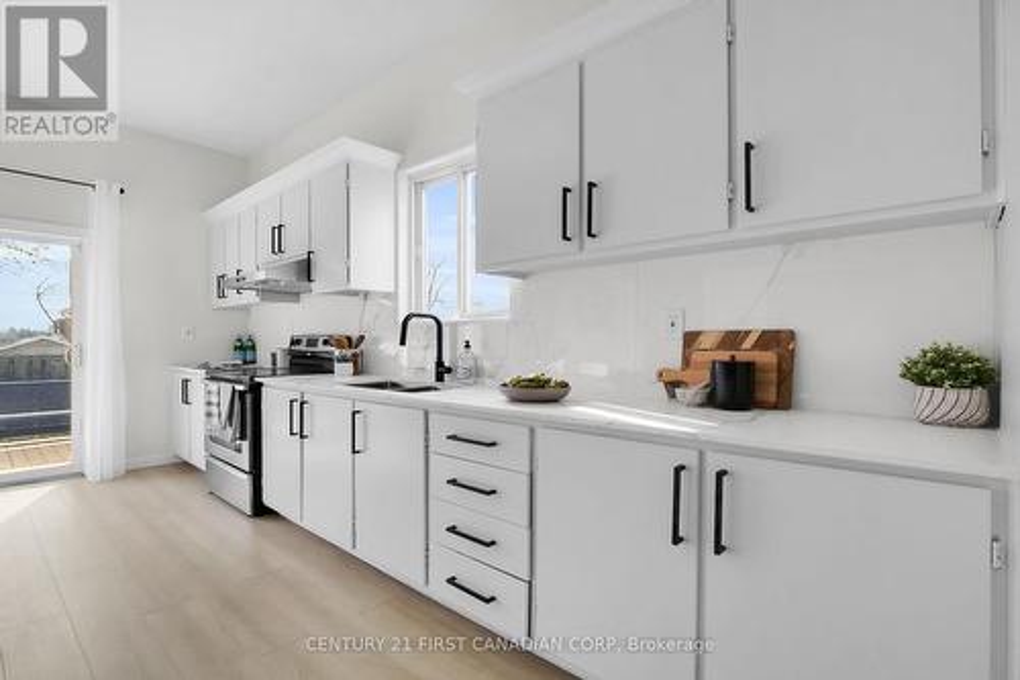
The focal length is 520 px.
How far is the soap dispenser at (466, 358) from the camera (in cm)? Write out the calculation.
Endpoints: (466, 339), (466, 382)
True size ≈ 22.6 cm
Apparent size = 382 − 339 = 43 px
Depth = focal length × true size / apparent size = 520 × 22.6 / 43 = 273.3 cm
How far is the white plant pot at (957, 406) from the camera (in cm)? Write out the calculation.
Endpoints: (913, 406), (991, 407)
True size ≈ 19.9 cm
Apparent size = √((991 − 913)² + (407 − 406)²) = 78 px
Depth = focal length × true size / apparent size = 520 × 19.9 / 78 = 132.7 cm
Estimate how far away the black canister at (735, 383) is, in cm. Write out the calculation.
Endpoints: (732, 355), (732, 410)
True size ≈ 17.7 cm
Apparent size = 410 − 355 = 55 px
Depth = focal length × true size / apparent size = 520 × 17.7 / 55 = 167.3 cm
